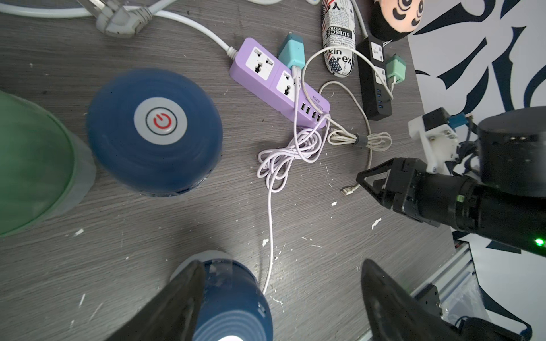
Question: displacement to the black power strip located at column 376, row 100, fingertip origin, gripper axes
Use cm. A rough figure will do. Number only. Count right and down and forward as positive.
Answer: [+19, -2, +33]

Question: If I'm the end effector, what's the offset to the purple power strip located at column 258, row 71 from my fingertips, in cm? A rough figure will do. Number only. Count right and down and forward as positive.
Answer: [-3, -8, +22]

